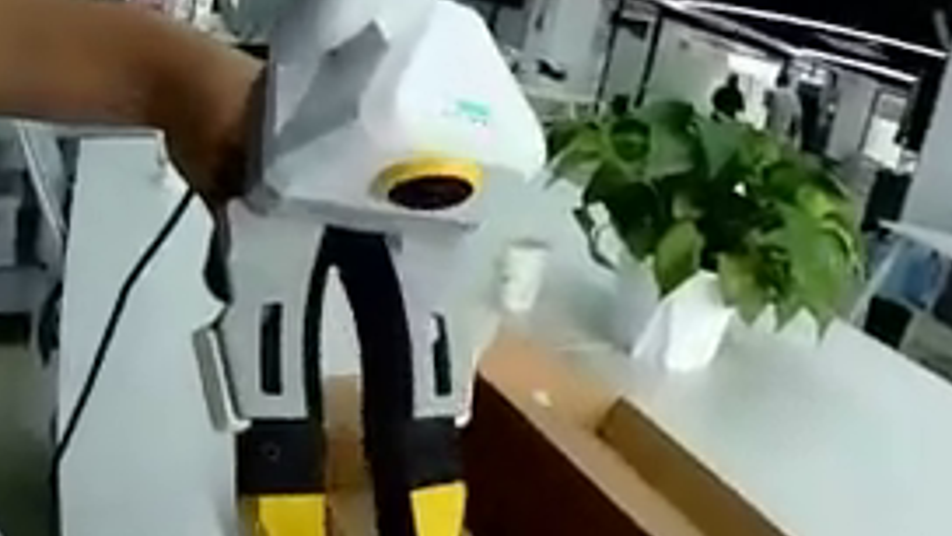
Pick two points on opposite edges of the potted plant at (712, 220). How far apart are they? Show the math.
Physical size ≈ 23.9 cm
Opposite edges: (676, 103), (743, 317)
Size in pixels = √((743 − 676)² + (317 − 103)²) = 224 px
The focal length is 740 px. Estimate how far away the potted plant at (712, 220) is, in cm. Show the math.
Depth = focal length × physical size / size in pixels = 740 × 23.9 / 224 = 79.0 cm
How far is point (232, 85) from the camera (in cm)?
21.9
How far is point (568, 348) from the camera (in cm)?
84.4
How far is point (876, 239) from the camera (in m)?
4.566
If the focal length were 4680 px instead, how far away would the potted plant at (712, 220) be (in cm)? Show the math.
Depth = focal length × physical size / size in pixels = 4680 × 23.9 / 224 = 499.3 cm
